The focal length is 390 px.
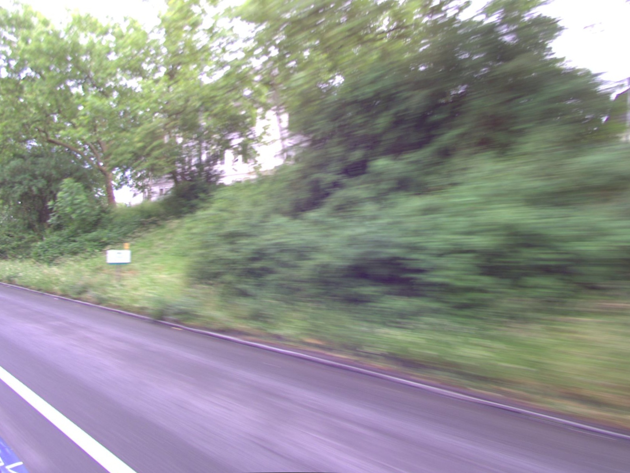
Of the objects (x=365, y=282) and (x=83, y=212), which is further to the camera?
(x=83, y=212)

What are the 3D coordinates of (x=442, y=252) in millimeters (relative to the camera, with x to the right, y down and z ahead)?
(1720, 204, 5425)

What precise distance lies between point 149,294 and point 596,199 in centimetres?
886

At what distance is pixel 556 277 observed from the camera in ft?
15.8

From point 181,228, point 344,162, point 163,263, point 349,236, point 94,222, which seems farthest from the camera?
point 94,222

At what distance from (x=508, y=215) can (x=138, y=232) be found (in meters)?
15.6

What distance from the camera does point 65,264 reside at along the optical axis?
53.0 feet

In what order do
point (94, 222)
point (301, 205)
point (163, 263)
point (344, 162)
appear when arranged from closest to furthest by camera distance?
point (344, 162) < point (301, 205) < point (163, 263) < point (94, 222)

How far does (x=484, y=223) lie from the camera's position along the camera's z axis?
18.4 ft

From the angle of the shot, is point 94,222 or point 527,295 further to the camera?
point 94,222

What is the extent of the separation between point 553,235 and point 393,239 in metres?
2.01

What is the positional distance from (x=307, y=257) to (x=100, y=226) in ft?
51.6

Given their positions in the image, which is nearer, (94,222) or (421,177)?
(421,177)

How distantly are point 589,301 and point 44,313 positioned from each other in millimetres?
10931

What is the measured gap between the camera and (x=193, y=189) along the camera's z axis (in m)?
18.1

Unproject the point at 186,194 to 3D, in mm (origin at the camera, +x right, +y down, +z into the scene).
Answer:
(-6402, -1996, 19157)

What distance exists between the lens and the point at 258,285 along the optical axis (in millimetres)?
7732

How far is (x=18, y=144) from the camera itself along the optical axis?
22577 mm

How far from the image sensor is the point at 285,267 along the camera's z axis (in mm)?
7616

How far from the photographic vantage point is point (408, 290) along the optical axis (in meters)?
5.86

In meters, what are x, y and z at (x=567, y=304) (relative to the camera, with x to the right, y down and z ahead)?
(3.07, 0.80, 4.97)

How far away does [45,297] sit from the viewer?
12491 mm

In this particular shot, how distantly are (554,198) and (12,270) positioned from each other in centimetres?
1992
